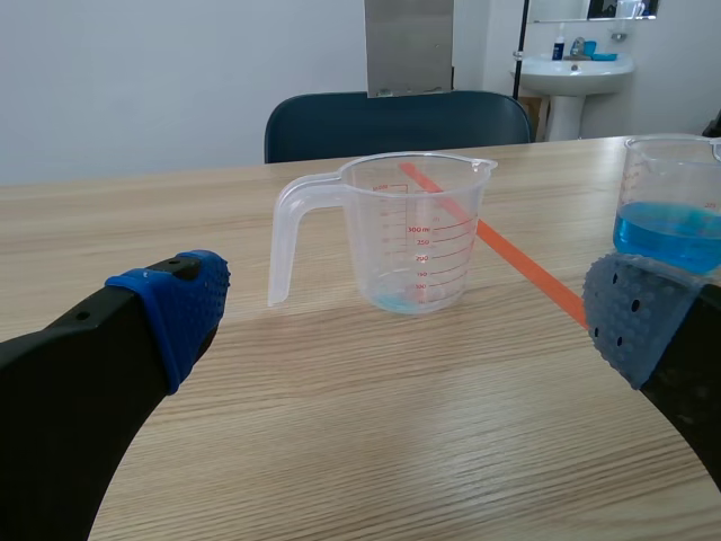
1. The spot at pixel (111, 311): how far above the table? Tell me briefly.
It's 124 mm up.
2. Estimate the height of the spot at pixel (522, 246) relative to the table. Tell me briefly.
It's 0 mm up.
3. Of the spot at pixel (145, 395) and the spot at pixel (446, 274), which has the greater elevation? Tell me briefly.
The spot at pixel (145, 395) is higher.
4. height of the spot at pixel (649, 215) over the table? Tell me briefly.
Its height is 44 mm.
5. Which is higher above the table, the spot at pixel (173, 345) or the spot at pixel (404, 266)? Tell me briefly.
It's the spot at pixel (173, 345).
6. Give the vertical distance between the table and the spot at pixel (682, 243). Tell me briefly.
Its height is 29 mm.
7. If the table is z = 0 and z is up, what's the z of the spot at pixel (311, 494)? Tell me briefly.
Its height is 0 mm.
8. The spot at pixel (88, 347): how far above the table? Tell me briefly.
It's 123 mm up.
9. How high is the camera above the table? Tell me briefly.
The camera is at 165 mm.
